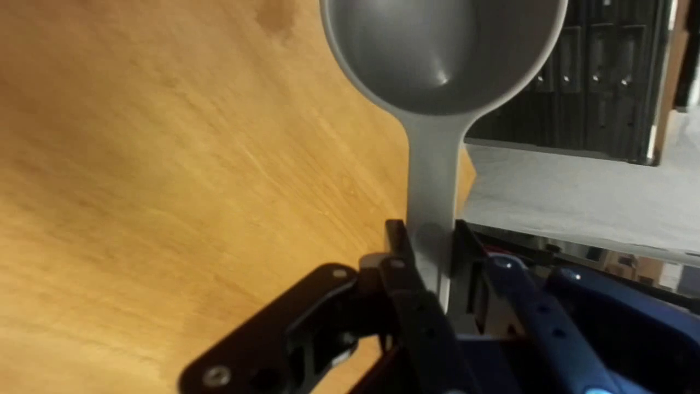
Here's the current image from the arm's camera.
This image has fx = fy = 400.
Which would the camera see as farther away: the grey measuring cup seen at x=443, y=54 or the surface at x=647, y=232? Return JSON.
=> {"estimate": "surface at x=647, y=232"}
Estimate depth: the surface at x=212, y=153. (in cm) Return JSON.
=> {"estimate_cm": 26.5}
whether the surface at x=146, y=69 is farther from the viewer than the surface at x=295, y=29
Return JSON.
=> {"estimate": false}
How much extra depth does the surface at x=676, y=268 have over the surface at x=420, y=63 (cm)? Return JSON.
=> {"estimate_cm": 184.0}
